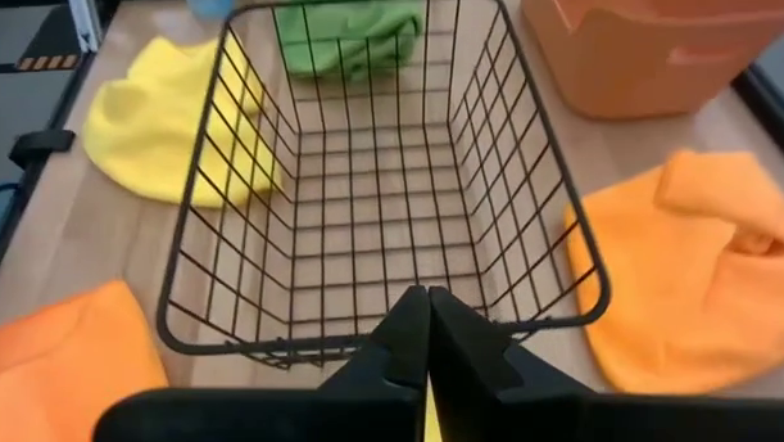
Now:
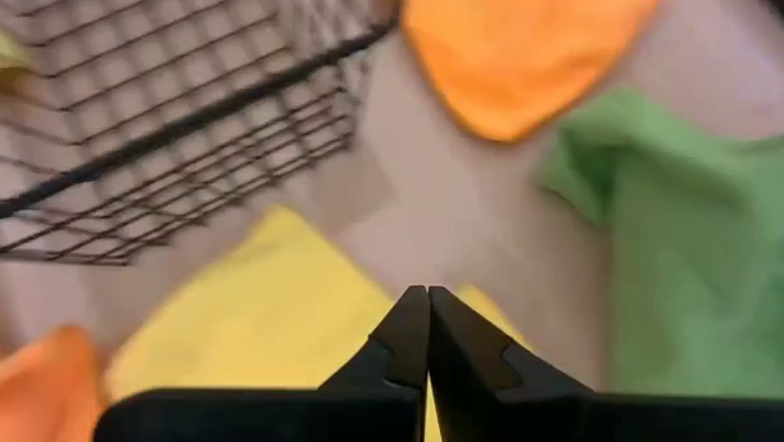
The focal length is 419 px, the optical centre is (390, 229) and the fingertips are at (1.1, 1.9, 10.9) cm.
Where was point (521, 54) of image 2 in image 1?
[674, 328]
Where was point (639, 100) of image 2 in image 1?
out of view
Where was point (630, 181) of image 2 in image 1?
out of view
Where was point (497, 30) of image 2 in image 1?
[655, 297]
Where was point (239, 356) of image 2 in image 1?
out of view
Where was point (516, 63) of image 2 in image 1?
[667, 334]
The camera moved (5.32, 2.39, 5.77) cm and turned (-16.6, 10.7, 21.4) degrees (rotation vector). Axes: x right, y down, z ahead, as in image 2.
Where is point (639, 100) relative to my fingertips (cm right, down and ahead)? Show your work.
Same point in image 1: out of view, so can't triangulate
Depth by eye ≈ 20.3 cm
Right of the camera = (x − centre x) × depth / focal length = (639 − 390) × 20.3 / 419 = 12.1 cm
Down from the camera = (y − centre y) × depth / focal length = (100 − 229) × 20.3 / 419 = -6.2 cm
Offset = (right, down, depth) − fingertips = (12.1, -6.2, 20.3) − (1.1, 1.9, 10.9) = (11.0, -8.1, 9.4) cm
Between the fingers? no
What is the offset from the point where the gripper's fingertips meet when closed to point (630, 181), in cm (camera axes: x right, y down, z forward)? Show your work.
Same point in image 1: out of view, so can't triangulate
Depth by eye ≈ 20.7 cm
Right of the camera = (x − centre x) × depth / focal length = (630 − 390) × 20.7 / 419 = 11.9 cm
Down from the camera = (y − centre y) × depth / focal length = (181 − 229) × 20.7 / 419 = -2.4 cm
Offset = (right, down, depth) − fingertips = (11.9, -2.4, 20.7) − (1.1, 1.9, 10.9) = (10.8, -4.3, 9.8) cm
Between the fingers? no
